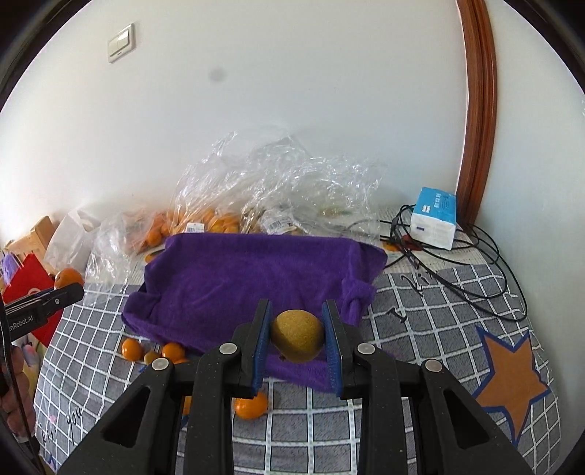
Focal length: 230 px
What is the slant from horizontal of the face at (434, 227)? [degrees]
85
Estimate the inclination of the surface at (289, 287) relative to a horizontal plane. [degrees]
2
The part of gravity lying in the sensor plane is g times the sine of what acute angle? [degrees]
52
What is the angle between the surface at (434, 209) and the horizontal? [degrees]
4
